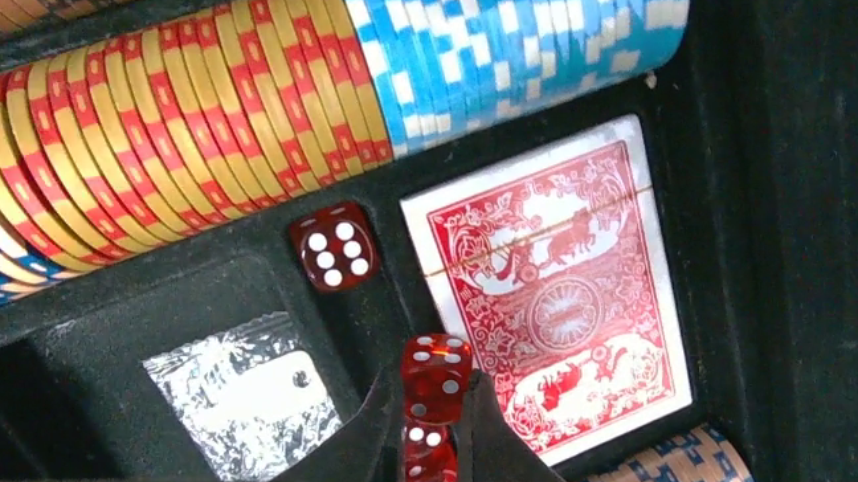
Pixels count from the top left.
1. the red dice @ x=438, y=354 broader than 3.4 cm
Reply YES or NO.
NO
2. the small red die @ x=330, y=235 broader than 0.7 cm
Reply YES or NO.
YES
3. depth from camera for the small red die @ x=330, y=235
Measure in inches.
It's 5.4 in away.
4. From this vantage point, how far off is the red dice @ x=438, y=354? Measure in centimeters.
13.6 cm from the camera.
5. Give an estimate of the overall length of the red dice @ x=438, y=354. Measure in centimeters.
Somewhere around 2.2 cm.
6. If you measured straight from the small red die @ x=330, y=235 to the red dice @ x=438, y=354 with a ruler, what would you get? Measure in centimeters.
They're about 3.8 cm apart.
